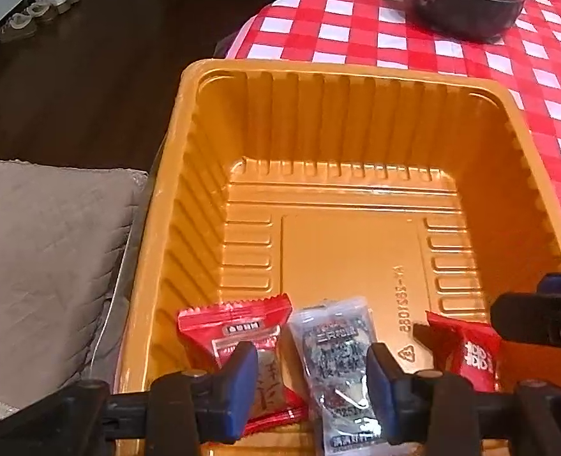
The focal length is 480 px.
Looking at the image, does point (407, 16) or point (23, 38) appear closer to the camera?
point (407, 16)

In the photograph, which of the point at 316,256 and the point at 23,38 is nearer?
the point at 316,256

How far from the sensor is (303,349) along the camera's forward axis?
0.749ft

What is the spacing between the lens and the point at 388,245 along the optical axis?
0.29 m

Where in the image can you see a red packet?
(235,338)

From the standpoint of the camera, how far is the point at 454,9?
16.28 inches

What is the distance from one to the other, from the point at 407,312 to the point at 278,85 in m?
0.16

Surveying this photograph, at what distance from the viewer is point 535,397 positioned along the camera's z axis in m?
0.08

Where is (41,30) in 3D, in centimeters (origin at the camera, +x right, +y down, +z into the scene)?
(-107.3, -87.1, 178.9)

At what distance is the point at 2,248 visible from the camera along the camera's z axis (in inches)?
26.11

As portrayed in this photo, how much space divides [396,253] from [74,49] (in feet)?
5.93

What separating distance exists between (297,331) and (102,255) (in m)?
0.51

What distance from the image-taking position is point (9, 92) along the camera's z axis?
5.017ft

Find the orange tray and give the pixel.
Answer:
(538, 191)

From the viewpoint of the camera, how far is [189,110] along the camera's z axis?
10.39 inches

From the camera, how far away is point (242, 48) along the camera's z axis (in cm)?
41.1

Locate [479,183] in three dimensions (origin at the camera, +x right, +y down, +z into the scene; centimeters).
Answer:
(13.2, -3.0, 29.7)

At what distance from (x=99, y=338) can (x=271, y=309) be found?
49.3cm

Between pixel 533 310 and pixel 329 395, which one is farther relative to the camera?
pixel 329 395

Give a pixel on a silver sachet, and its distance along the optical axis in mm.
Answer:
(343,376), 219 mm
